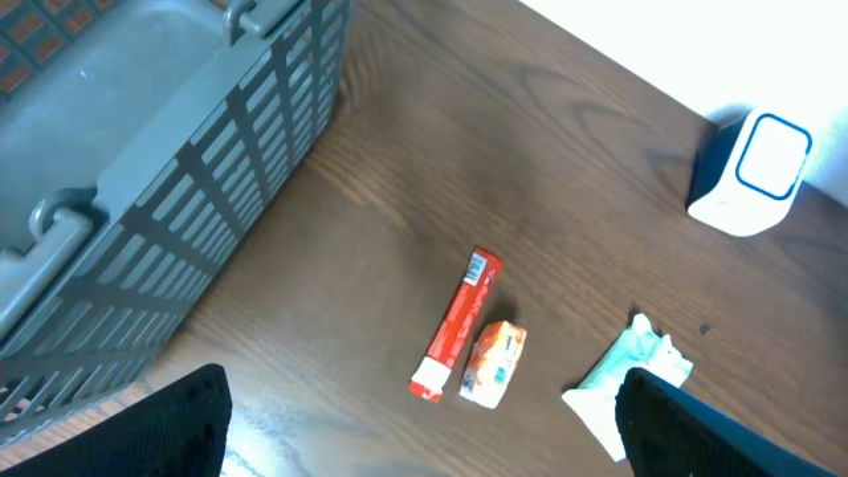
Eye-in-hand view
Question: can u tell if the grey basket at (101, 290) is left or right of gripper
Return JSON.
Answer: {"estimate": "left"}

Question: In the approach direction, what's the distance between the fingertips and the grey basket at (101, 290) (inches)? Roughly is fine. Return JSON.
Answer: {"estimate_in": 4}

